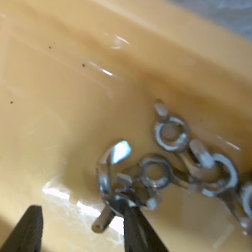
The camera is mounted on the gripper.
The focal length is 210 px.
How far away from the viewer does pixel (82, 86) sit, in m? That's 0.104m.
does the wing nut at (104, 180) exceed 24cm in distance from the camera no
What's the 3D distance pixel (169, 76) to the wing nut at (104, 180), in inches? My estimate is 2.2in.
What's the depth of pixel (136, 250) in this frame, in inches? I'd estimate 3.3in.
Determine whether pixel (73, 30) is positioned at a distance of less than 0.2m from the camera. yes
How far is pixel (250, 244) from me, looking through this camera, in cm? I'd say 12.0cm.
